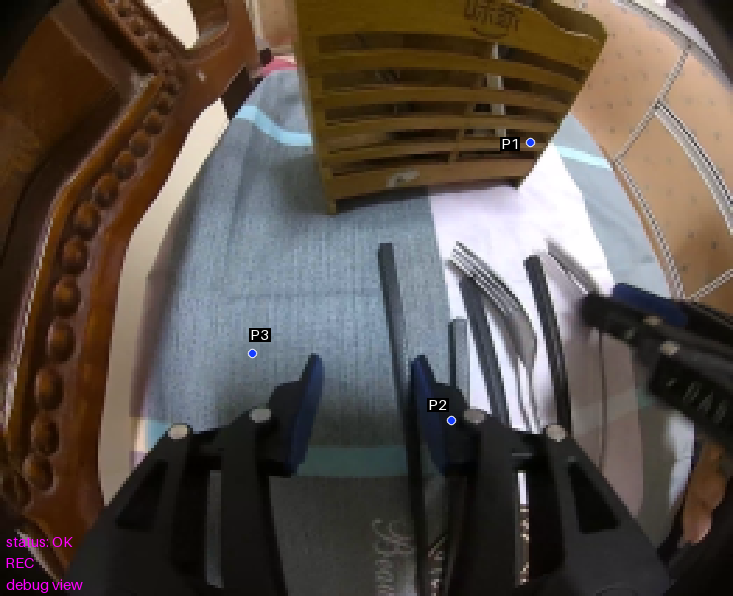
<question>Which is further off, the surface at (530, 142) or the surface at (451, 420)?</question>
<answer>Of the surface at (530, 142) and the surface at (451, 420), the more remote from the camera is the surface at (530, 142).</answer>
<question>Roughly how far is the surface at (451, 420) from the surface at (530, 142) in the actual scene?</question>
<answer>The surface at (530, 142) lies at a distance from the surface at (451, 420) of about 16.3 centimetres.</answer>
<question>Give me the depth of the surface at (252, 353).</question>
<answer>By my estimate, the surface at (252, 353) is 12.2 centimetres from the camera.</answer>
